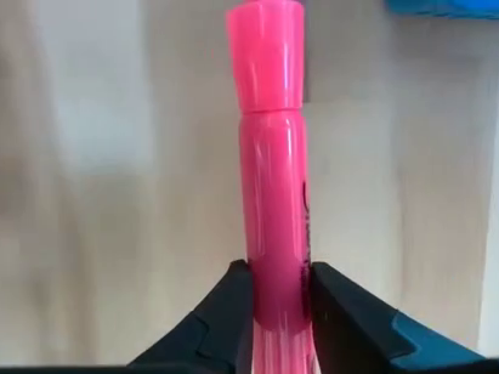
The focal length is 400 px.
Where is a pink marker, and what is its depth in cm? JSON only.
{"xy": [267, 20], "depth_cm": 9.6}
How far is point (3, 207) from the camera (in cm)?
15.0
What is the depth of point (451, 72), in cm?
15.8
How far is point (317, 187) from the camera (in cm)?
16.5
